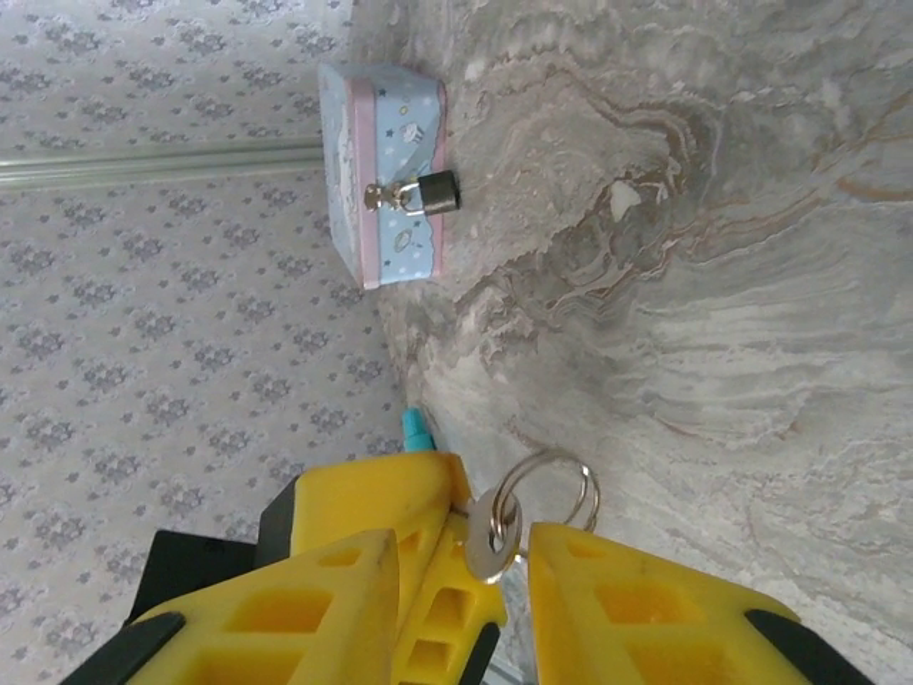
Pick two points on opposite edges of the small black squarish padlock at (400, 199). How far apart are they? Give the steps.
True size: about 7.7 cm
Edge pixels: (366, 206), (459, 189)
Size in pixels = sqrt((459 - 366)^2 + (206 - 189)^2) = 95 px
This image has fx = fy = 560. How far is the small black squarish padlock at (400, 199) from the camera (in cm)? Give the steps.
Distance = focal length * true size / size in pixels = 560 * 7.7 / 95 = 45.4 cm
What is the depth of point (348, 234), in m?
0.511
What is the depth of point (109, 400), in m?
0.691
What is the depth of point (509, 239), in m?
0.382
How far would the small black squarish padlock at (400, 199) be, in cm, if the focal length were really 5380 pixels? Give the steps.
Distance = focal length * true size / size in pixels = 5380 * 7.7 / 95 = 436.1 cm
